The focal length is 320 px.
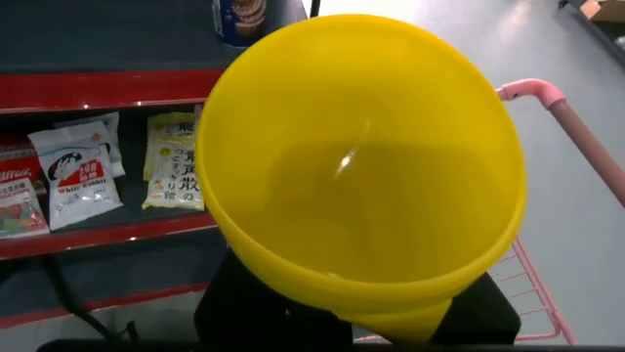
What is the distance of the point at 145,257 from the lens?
0.972m

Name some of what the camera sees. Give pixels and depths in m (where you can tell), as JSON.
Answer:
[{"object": "yellow can lid", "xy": [361, 155]}, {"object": "cart handle", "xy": [557, 103], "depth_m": 0.508}]

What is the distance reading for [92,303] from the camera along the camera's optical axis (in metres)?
0.935

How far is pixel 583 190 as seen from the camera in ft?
5.224

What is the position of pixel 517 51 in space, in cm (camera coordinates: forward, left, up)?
(206.9, -134.4, 80.9)

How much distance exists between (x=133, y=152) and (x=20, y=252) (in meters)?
0.282

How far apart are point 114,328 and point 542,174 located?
1921mm

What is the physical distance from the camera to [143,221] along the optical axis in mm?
668

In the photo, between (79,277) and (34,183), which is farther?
(79,277)

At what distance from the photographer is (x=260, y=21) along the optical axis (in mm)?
370

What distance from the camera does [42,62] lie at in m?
0.332

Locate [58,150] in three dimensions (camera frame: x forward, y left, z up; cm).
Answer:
(66.3, 51.9, 5.4)

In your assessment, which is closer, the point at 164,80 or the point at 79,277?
the point at 164,80

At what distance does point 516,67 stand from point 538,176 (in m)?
0.819

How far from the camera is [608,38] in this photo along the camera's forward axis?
2146 mm

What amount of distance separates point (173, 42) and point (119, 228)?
45.0 centimetres

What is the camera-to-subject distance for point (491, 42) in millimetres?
2066
